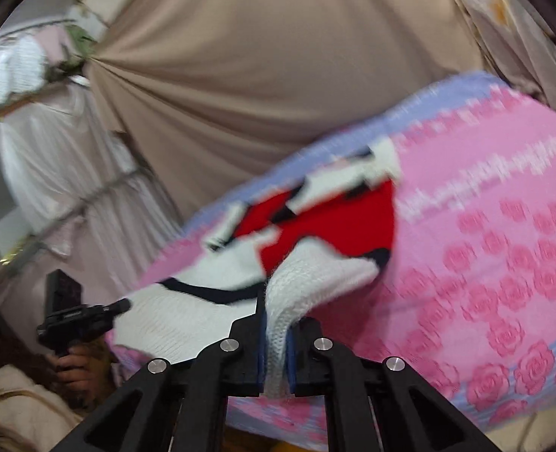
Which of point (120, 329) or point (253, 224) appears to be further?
point (253, 224)

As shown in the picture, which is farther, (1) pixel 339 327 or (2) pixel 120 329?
(2) pixel 120 329

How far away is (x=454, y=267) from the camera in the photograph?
0.563 ft

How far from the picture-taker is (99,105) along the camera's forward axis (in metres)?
0.86

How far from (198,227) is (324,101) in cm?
65.8

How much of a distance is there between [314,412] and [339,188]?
0.34m

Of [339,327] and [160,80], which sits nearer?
[339,327]

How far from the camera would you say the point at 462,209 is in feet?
0.71

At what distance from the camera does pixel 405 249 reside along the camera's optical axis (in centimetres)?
23.0

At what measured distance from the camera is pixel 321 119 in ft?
2.40

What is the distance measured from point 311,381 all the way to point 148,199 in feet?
4.02

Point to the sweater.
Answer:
[311, 275]

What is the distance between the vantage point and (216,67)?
2.207 ft

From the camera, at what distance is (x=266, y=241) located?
16.13 inches

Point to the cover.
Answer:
[500,271]

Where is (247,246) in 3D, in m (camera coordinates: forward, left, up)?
(0.444, 0.059, -0.039)

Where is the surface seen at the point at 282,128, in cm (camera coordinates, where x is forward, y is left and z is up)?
(79.7, -1.7, 35.0)

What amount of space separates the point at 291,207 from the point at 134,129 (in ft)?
3.12

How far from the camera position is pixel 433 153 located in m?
0.35
